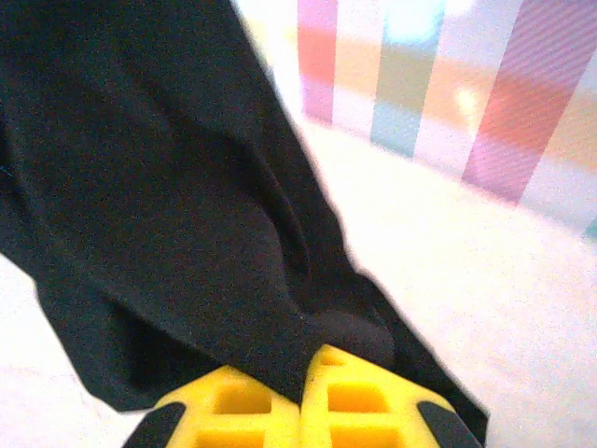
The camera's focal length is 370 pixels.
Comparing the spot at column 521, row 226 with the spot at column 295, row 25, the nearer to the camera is the spot at column 521, row 226.
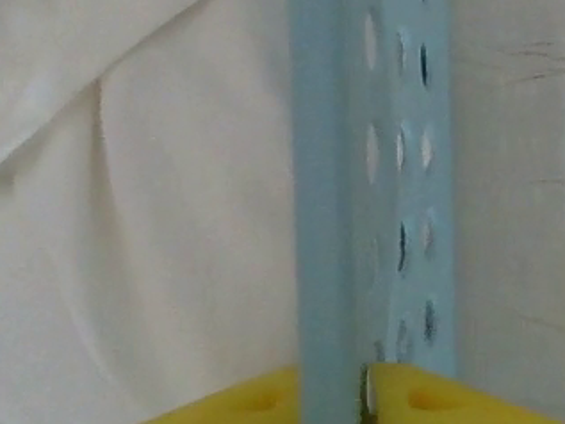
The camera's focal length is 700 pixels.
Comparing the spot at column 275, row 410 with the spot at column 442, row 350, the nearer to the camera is the spot at column 275, row 410.
